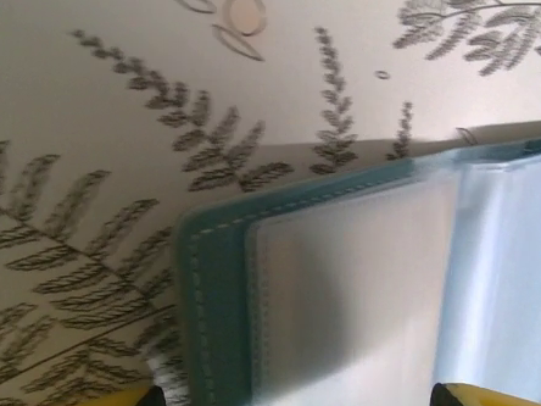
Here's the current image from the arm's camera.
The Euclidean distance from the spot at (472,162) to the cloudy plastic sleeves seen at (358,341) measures 51 mm.
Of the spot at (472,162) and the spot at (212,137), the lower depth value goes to the spot at (212,137).
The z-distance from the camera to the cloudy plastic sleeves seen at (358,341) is 104 mm.
